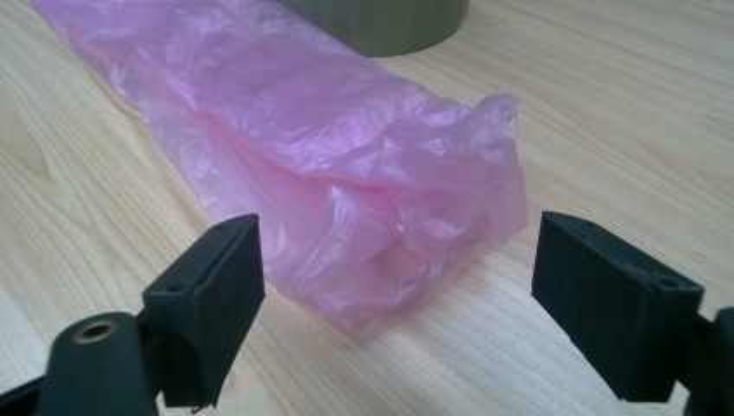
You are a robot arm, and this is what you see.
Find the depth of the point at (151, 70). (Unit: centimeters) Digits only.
23.2
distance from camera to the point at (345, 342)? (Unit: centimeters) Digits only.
14.6
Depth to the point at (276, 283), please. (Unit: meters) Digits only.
0.155
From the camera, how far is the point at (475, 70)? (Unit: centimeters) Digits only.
25.9
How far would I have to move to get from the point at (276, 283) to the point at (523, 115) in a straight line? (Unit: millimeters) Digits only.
177
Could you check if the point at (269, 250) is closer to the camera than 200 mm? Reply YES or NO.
YES
